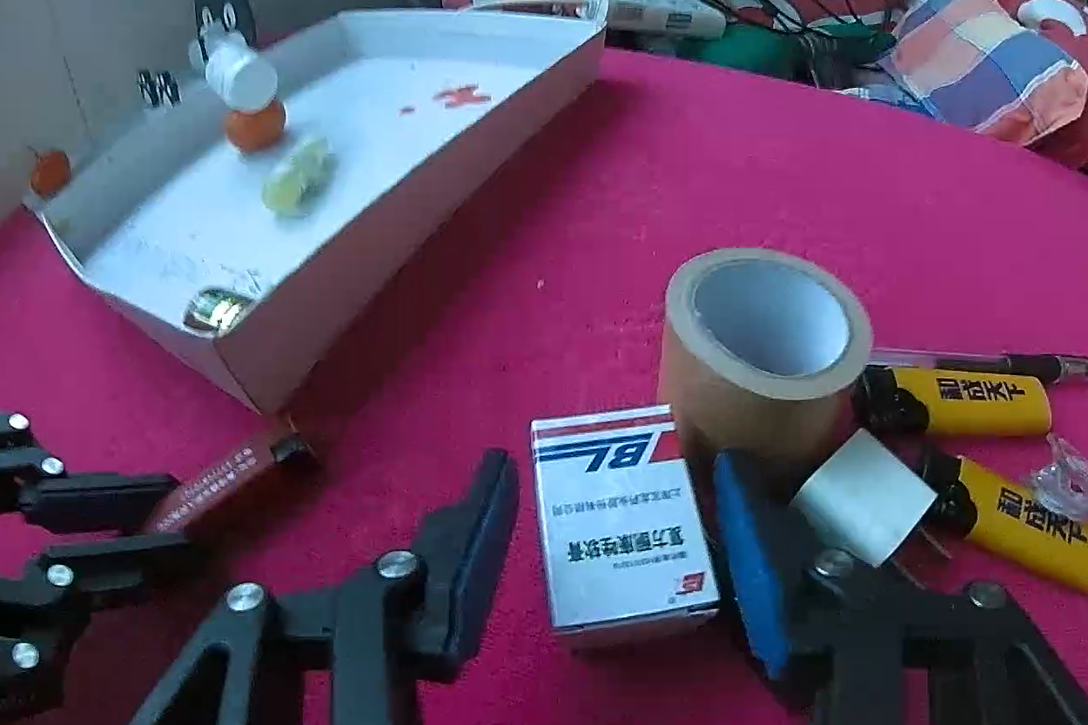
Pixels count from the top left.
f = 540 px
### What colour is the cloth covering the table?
The cloth is bright pink.

### closer to camera: the pen @ x=1021, y=365 or the white medicine box @ x=621, y=517?
the white medicine box

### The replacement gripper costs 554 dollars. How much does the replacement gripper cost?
554 dollars.

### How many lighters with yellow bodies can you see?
There are two lighters with yellow bodies.

### What's the white medicine box @ x=621, y=517's width in centimeters?
~3.3 cm

### Camera distance of the item @ x=864, y=500 in centimeters?
~11.0 cm

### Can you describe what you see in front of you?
I see a table with a bright cloth, where a small box with Chinese writing sits between my gripper fingers next to a roll of tape. Lighters and a pen lie to the right, and a large open box lid holding a few small items is at the upper left. Another gripper is partly visible on the left, and some fabric lies in the background.

